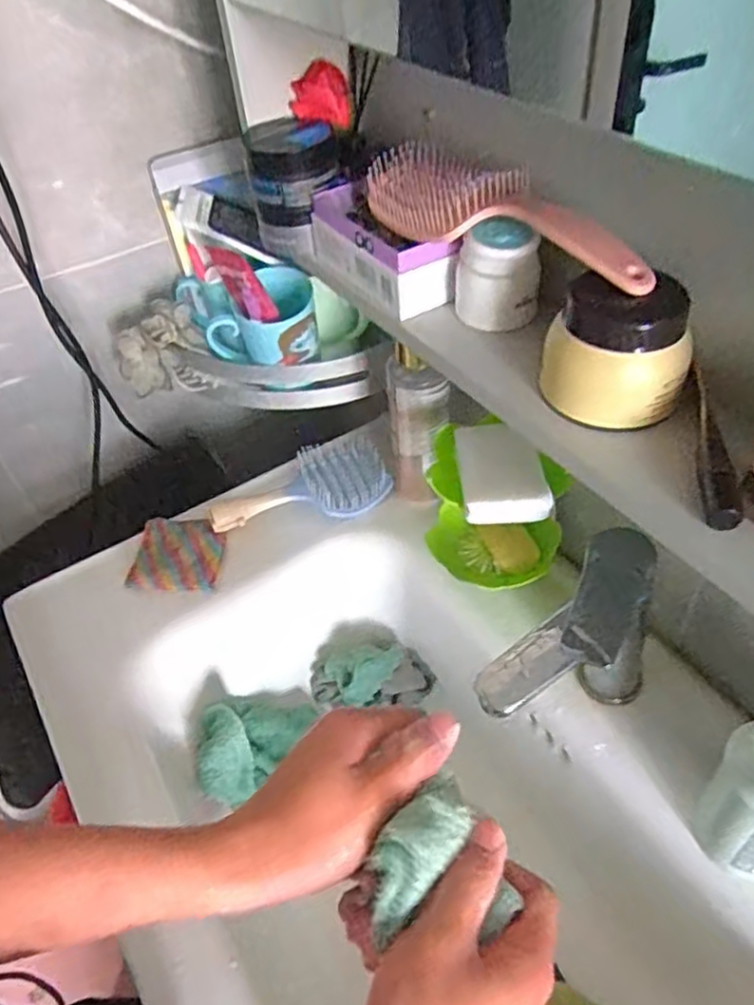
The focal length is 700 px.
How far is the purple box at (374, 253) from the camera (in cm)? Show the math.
Edge pixels: (312, 214), (453, 296)
True size across the view ≈ 12.0 cm
Size in the image = √((453 − 312)² + (296 − 214)²) = 163 px
Depth = focal length × true size ÷ size in the image = 700 × 12.0 ÷ 163 = 51.5 cm
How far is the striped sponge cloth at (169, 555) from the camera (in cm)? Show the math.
Edge pixels: (135, 555), (224, 555)
True size across the view ≈ 8.9 cm
Size in the image = 224 − 135 = 89 px
Depth = focal length × true size ÷ size in the image = 700 × 8.9 ÷ 89 = 70.0 cm
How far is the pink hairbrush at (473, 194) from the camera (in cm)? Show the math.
Edge pixels: (366, 198), (655, 274)
True size across the view ≈ 18.7 cm
Size in the image = √((655 − 366)² + (274 − 198)²) = 299 px
Depth = focal length × true size ÷ size in the image = 700 × 18.7 ÷ 299 = 43.8 cm
